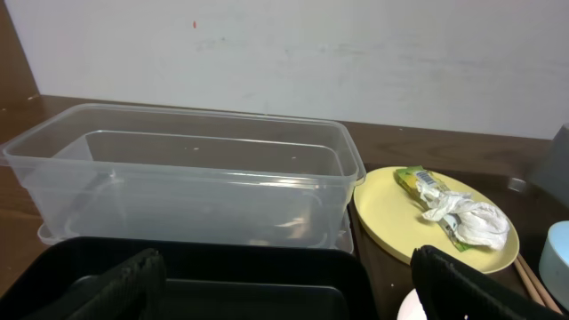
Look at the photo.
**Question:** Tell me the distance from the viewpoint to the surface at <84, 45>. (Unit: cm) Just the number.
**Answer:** 55.5

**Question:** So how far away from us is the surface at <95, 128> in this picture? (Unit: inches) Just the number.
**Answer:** 13.8

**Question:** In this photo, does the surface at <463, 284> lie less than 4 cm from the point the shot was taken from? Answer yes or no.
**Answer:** no

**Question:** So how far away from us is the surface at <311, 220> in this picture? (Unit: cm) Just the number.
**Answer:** 27.6

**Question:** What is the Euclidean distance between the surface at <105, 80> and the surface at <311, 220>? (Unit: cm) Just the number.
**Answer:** 54.8

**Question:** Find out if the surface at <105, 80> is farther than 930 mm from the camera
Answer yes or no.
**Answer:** no

